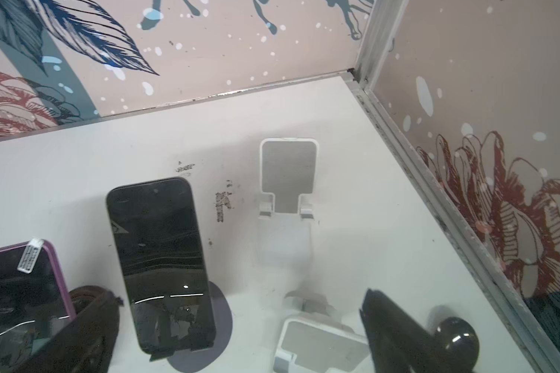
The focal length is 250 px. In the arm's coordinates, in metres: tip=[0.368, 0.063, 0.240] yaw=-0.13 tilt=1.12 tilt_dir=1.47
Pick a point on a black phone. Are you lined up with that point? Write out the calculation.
Black phone: pixel (151, 209)
Where the gripper would land if lowered straight down: (251, 344)
Error right in the picture ≈ -0.078 m
Error up in the picture ≈ 0.080 m
Picture right, in the arm's axes = (cos(yaw), sin(yaw)) = (cos(-0.13), sin(-0.13)) = (0.992, -0.130)
Picture up, in the arm's axes = (-sin(yaw), cos(yaw)) = (0.130, 0.992)
Move = error right · picture right + error up · picture up = -0.078 · (0.992, -0.130) + 0.080 · (0.130, 0.992) = (-0.067, 0.089) m
New position = tip + move = (0.368, 0.063) + (-0.067, 0.089) = (0.301, 0.152) m
Distance to move = √((-0.067)² + 0.089²) = 0.111 m
Lined up (within 0.02 m)? 0.111 ≥ 0.02, so no
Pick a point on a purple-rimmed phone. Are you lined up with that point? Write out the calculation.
Purple-rimmed phone: pixel (22, 304)
Where the gripper would land if lowered straight down: (251, 344)
Error right in the picture ≈ -0.200 m
Error up in the picture ≈ 0.023 m
Picture right, in the arm's axes = (cos(yaw), sin(yaw)) = (cos(-0.13), sin(-0.13)) = (0.992, -0.130)
Picture up, in the arm's axes = (-sin(yaw), cos(yaw)) = (0.130, 0.992)
Move = error right · picture right + error up · picture up = -0.200 · (0.992, -0.130) + 0.023 · (0.130, 0.992) = (-0.195, 0.049) m
New position = tip + move = (0.368, 0.063) + (-0.195, 0.049) = (0.173, 0.112) m
Distance to move = √((-0.195)² + 0.049²) = 0.201 m
Lined up (within 0.02 m)? 0.201 ≥ 0.02, so no
